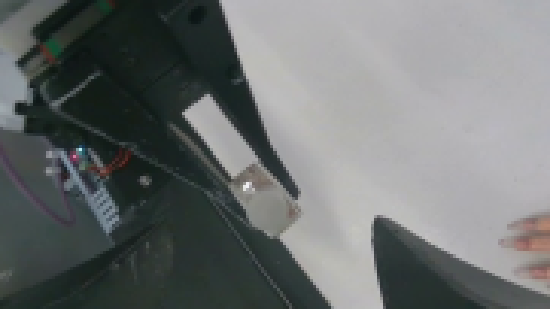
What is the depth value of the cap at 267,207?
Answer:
19.1 cm.
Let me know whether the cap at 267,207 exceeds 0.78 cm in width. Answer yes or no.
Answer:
Yes.
